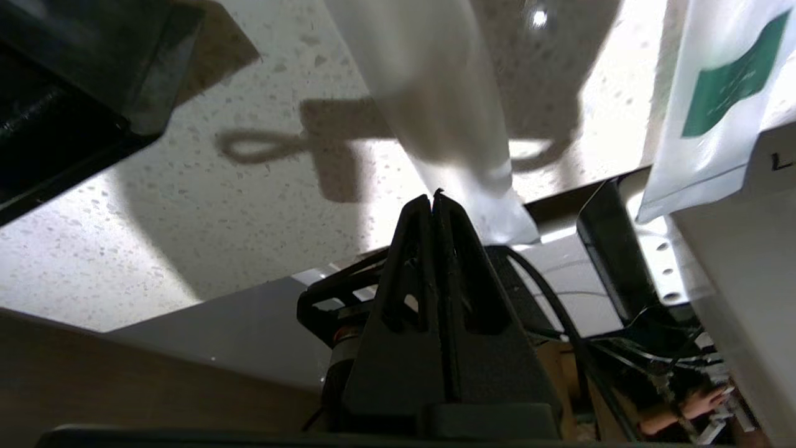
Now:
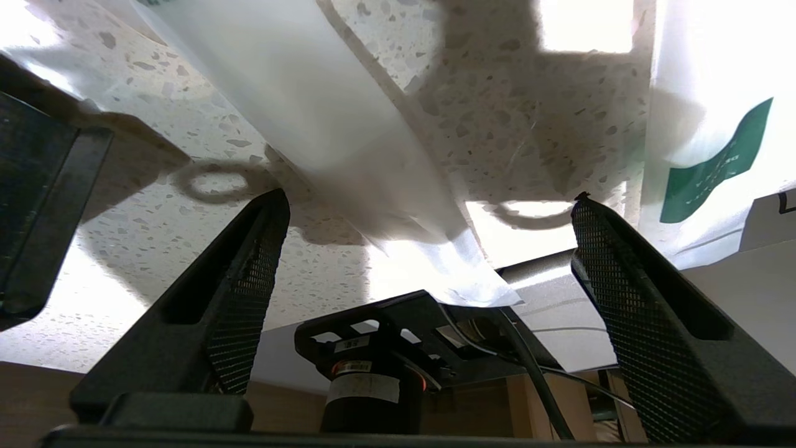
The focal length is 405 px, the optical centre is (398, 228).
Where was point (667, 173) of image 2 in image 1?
[696, 78]
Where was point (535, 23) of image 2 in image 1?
out of view
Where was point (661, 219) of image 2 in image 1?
[683, 134]
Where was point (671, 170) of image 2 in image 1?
[700, 74]
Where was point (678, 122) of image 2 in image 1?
[713, 19]
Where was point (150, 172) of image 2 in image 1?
[217, 70]
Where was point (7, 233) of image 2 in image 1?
[127, 72]
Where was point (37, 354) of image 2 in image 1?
[47, 301]
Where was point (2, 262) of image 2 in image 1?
[126, 94]
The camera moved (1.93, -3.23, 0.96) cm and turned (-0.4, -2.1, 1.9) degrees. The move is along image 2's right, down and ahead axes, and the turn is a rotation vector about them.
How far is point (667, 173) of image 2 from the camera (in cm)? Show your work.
Same point in image 1: (696, 78)
Lens distortion: small
Corrected for the turn = (696, 78) rotated by (0.4, 2.1, -1.9) degrees = (715, 60)
Shift in y = 60 − 173 = -113 px
Pixels from centre = 60 − 228 = -168 px
Depth = (focal length × move down − pixels from centre × move ahead) / shift = (405 × (-3.23) − (-168) × 0.96) / (-113) = (-1308.15 − (-161.28)) / (-113) = -1146.87 / (-113) = 10.1 cm
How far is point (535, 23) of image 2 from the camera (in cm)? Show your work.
Same point in image 1: out of view, so can't triangulate
Estimated depth ≈ 8.3 cm
